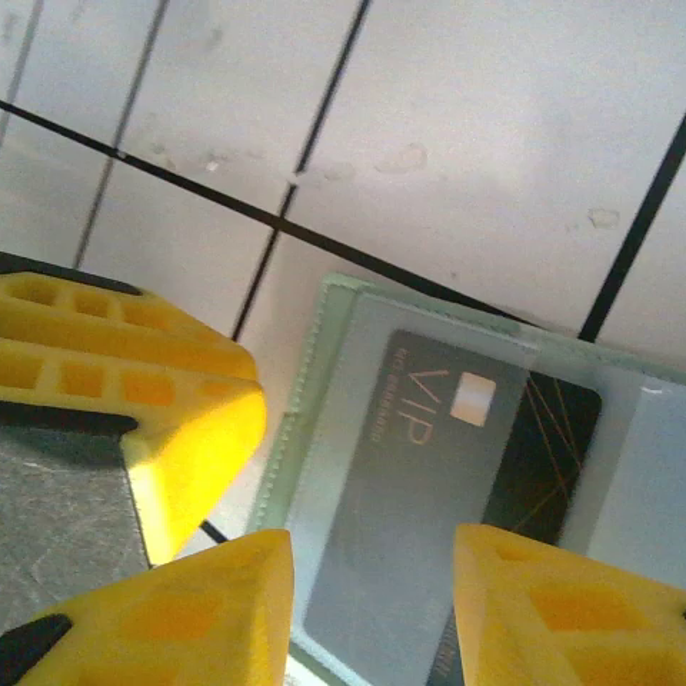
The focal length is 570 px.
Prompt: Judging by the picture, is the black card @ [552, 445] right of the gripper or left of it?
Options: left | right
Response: right

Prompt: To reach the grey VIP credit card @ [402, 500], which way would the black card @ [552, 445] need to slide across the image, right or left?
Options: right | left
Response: left

